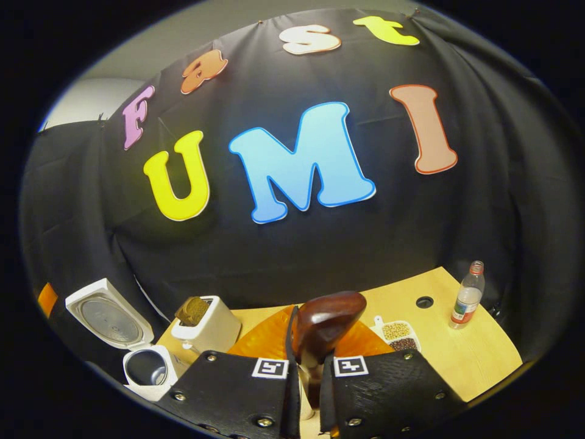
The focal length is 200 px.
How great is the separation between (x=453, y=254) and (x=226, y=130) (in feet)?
2.733

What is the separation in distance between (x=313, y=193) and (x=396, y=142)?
0.855 ft

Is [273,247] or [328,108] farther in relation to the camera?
[273,247]

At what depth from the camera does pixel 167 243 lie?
611 mm

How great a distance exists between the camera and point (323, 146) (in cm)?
43.5

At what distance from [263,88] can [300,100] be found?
0.411 ft

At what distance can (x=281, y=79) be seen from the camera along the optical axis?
1.352 feet

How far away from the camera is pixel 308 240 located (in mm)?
522

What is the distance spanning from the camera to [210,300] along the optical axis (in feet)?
1.665

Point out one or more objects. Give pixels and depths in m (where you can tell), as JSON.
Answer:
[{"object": "wooden table", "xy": [465, 353]}, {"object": "small bottle", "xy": [467, 296]}, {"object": "dark wooden spoon", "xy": [327, 320], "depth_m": 0.069}]

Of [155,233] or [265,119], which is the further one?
[155,233]

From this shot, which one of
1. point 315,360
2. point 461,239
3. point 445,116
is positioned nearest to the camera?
point 315,360

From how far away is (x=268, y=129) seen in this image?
45.7cm

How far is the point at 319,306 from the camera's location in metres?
0.074

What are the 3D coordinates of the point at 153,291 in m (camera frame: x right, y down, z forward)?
(-0.678, 0.379, 0.697)

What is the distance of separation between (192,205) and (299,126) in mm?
412

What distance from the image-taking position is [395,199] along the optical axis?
445mm

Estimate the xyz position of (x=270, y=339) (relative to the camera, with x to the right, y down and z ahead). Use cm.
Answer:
(-1.4, 7.6, 9.0)
